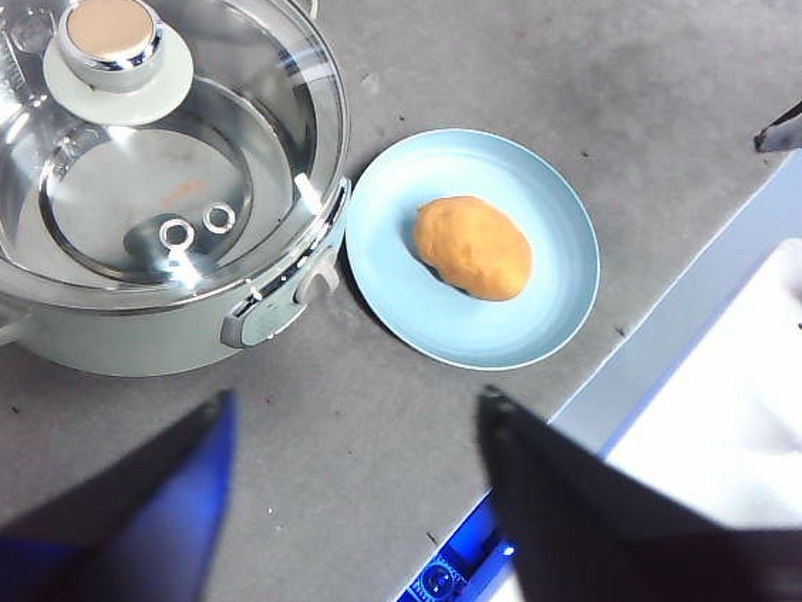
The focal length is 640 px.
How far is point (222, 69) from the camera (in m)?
0.43
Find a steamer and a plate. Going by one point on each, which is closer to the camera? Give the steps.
Steamer: pixel (105, 340), depth ≈ 33.7 cm
Plate: pixel (560, 298), depth ≈ 49.5 cm
Depths: 33.7 < 49.5
Answer: steamer
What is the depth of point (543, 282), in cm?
50.1
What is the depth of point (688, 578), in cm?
6.3
